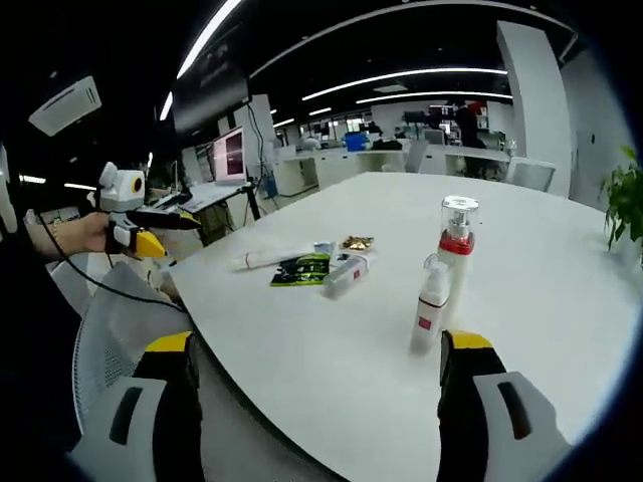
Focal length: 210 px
nearest pick (the point at column 268, row 206, the shorter bottle at column 432, row 306) = shorter bottle at column 432, row 306
the taller bottle at column 457, row 251 z distance from camera (cm) = 18.0
range to the point at column 429, row 188 (cm) = 78.5
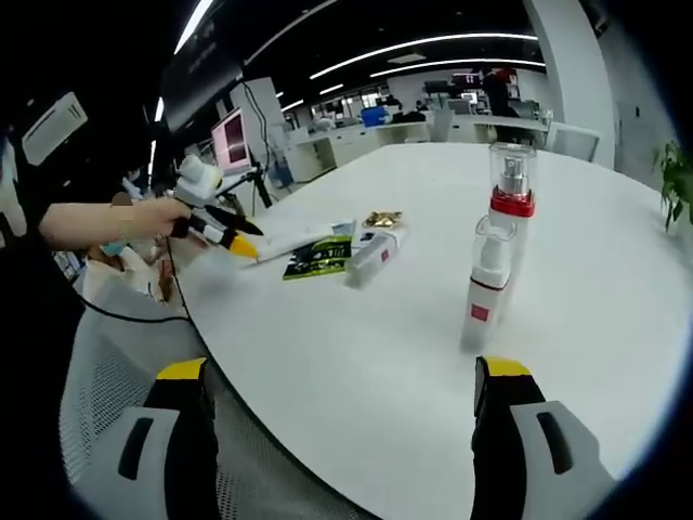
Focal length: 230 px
nearest pick (the point at column 382, row 93, the point at column 439, row 262) = point at column 439, row 262
the point at column 458, row 434 z distance from camera (cm) = 12.4
range to the point at column 218, row 321 (cm) = 32.0
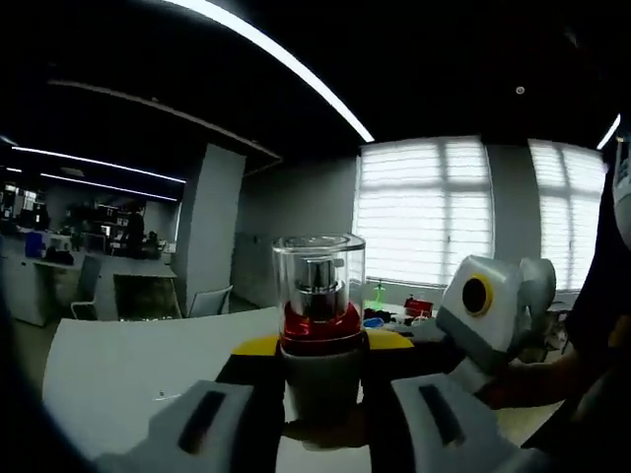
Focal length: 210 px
the point at column 153, row 282 z distance from camera (cm) = 278.7
range to the point at column 222, row 227 (cm) = 285.6
